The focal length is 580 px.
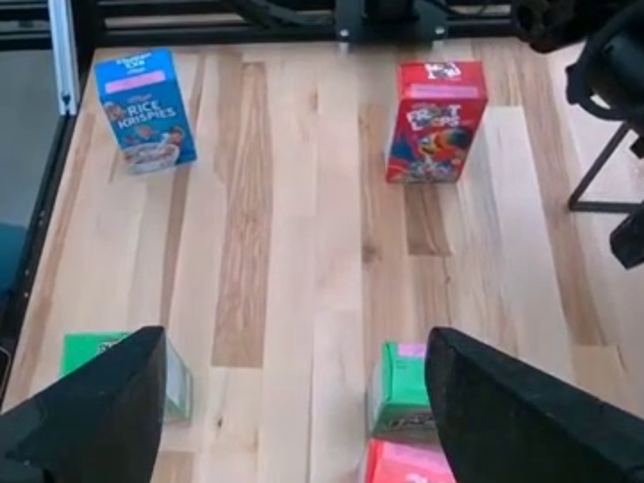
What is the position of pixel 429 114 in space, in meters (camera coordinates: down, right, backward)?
(-0.110, 0.091, -0.522)

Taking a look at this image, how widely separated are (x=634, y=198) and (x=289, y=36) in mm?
410

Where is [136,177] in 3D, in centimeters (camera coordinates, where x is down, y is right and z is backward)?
(-7.0, -20.1, -60.7)

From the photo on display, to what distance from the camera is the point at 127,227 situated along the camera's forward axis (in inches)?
22.70

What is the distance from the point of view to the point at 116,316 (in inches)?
20.78

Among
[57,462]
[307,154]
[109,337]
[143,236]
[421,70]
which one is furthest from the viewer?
[307,154]

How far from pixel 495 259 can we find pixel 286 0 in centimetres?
40.6

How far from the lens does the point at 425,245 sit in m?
0.574

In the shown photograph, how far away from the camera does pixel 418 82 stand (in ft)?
1.677

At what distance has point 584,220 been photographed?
1.939 feet

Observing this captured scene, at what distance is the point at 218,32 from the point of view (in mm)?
697

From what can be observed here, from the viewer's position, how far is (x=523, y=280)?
0.558 meters

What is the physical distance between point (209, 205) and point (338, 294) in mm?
163

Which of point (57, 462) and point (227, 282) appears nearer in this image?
point (57, 462)

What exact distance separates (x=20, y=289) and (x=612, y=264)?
56.3 centimetres

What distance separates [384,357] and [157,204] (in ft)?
1.030

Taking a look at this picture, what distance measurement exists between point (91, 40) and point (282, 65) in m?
0.238

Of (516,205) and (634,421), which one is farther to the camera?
(516,205)

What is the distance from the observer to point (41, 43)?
2.264 feet

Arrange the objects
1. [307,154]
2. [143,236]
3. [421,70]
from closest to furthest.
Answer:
[421,70] < [143,236] < [307,154]

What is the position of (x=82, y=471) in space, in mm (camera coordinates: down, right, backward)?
(27, -28, -63)

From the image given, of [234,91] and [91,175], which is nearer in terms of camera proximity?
[91,175]

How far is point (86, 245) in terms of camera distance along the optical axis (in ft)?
1.852
